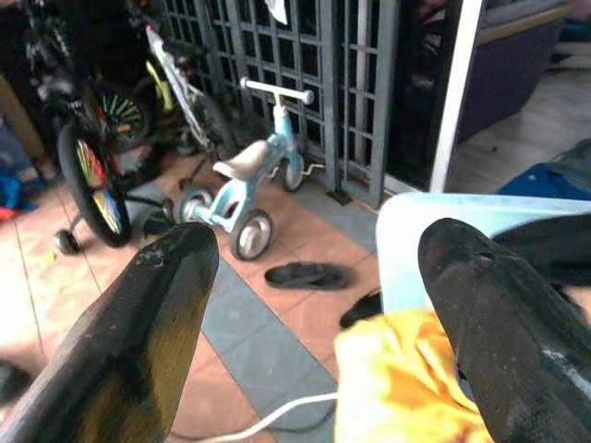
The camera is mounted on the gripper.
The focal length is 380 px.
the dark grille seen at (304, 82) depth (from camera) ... 120cm
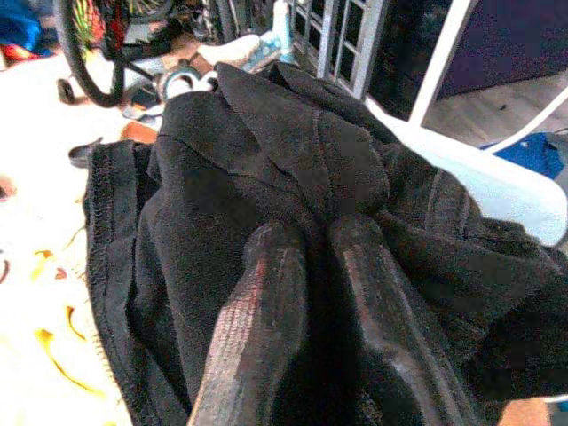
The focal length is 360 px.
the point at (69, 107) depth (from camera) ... 115cm
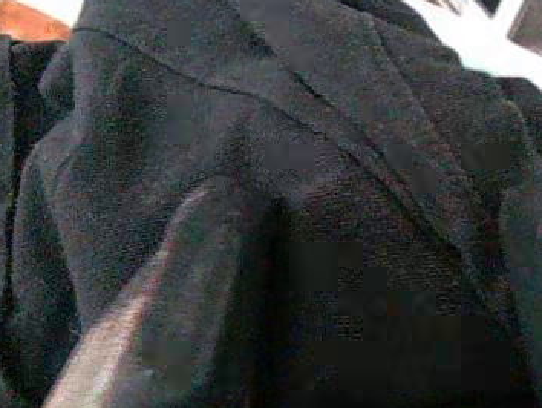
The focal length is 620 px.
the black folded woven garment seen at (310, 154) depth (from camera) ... 10cm
